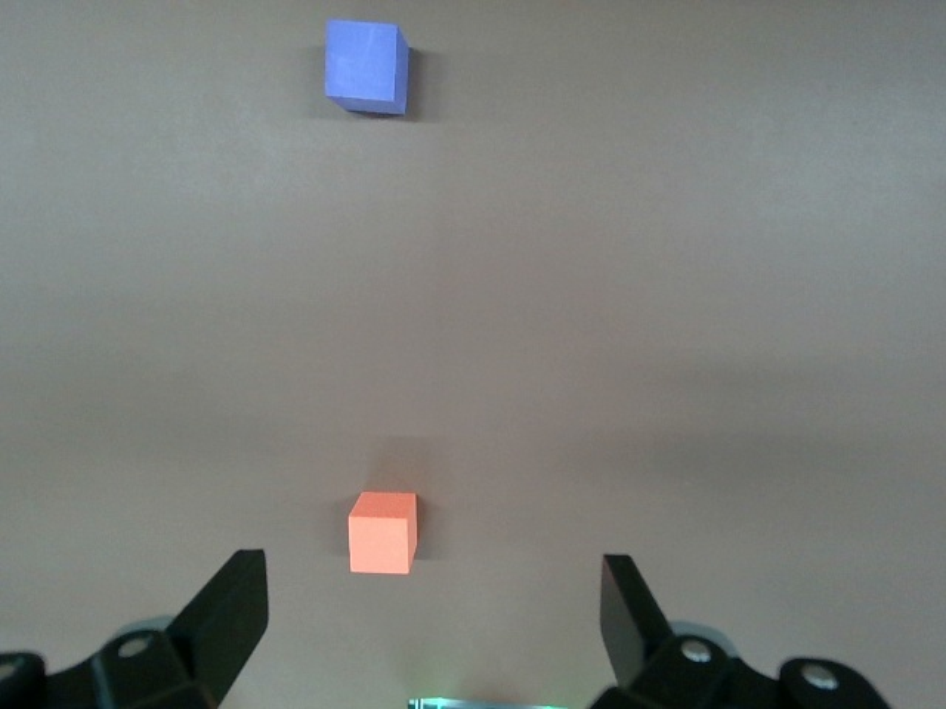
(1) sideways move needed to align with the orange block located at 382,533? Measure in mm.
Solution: left by 81 millimeters
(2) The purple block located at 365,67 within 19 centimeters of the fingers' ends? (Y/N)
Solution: N
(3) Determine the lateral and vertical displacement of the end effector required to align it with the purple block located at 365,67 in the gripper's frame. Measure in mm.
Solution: left by 79 millimeters, up by 266 millimeters
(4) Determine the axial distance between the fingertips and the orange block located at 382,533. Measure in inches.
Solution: 15.7 inches
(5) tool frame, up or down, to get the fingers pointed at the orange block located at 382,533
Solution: down
